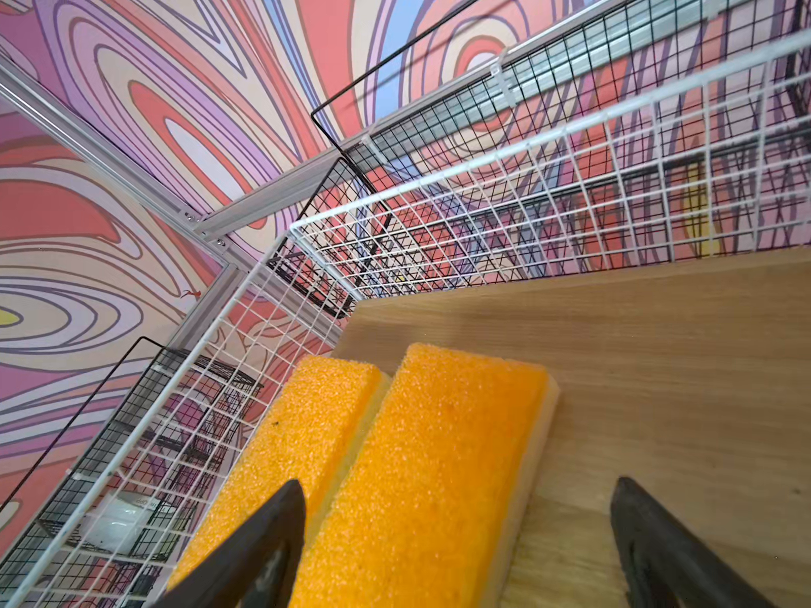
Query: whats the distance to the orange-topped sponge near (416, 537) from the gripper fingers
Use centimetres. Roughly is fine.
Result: ~3 cm
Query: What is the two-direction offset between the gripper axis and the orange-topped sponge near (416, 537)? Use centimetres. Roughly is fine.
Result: left 1 cm / down 3 cm
